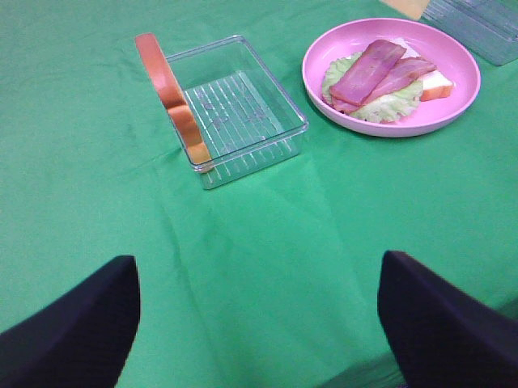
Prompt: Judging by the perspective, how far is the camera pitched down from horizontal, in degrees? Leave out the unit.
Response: 55

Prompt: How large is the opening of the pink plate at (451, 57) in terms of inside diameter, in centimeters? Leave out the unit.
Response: 20.1

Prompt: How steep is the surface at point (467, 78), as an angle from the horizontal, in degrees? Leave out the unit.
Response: 46

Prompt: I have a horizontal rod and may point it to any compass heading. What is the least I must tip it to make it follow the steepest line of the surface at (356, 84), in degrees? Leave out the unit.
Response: 12

